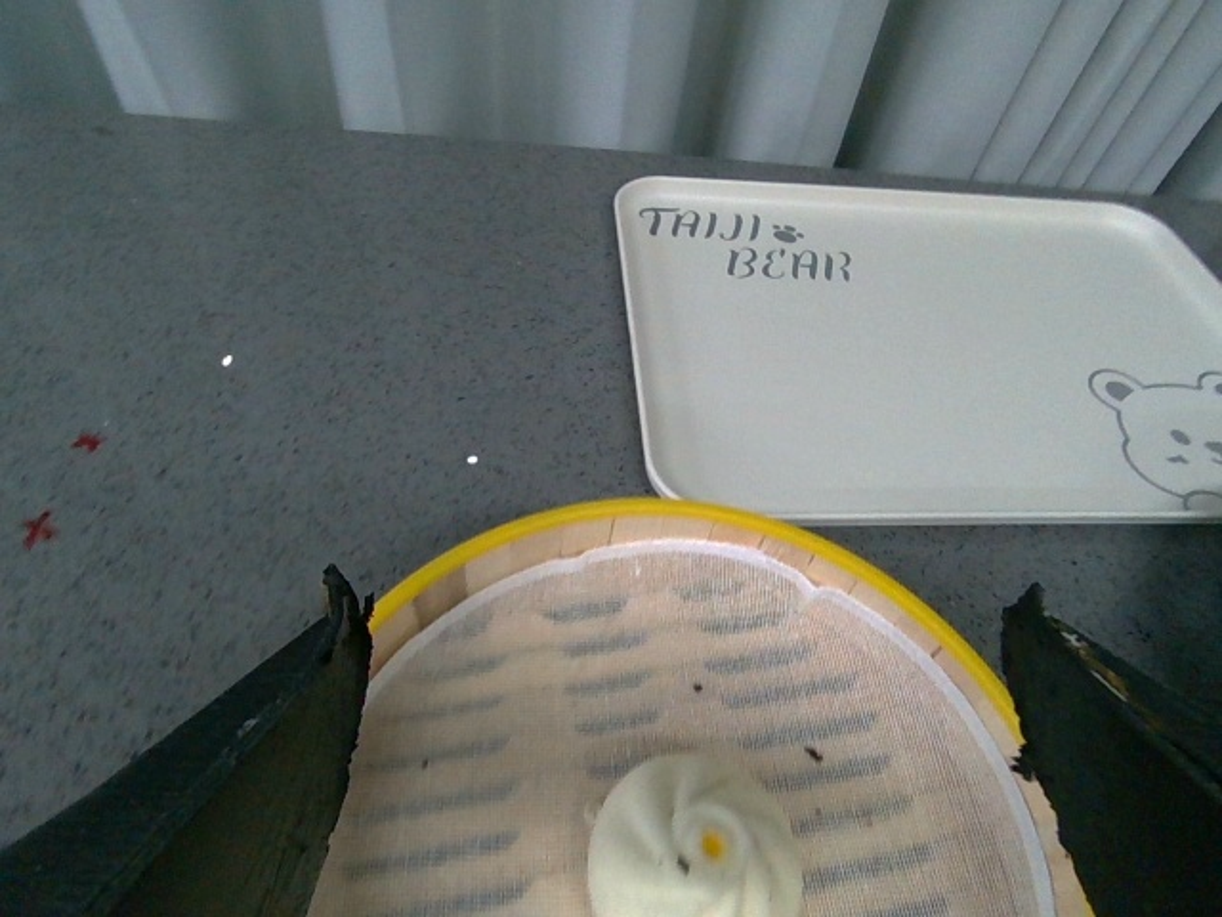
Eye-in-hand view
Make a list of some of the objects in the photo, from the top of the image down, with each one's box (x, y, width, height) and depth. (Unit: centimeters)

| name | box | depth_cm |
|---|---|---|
| white rectangular tray | [615, 178, 607, 345] | 41.2 |
| white steamed bun | [588, 753, 214, 164] | 19.0 |

